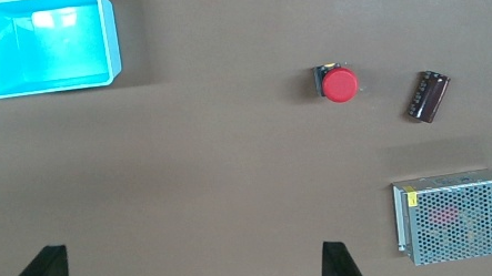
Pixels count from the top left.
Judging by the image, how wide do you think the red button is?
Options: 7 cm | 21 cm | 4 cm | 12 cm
4 cm
